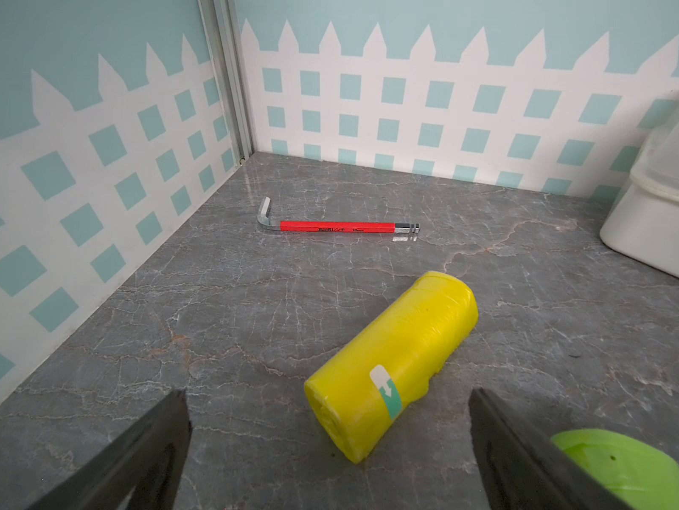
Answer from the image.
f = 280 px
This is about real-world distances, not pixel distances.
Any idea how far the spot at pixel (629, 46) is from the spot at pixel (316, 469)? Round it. 19 inches
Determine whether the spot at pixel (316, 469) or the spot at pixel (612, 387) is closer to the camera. the spot at pixel (316, 469)
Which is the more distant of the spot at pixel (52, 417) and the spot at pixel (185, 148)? the spot at pixel (185, 148)
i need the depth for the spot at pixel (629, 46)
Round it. 12 inches
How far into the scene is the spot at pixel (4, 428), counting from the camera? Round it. 7 inches
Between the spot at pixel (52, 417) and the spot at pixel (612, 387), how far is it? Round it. 15 inches
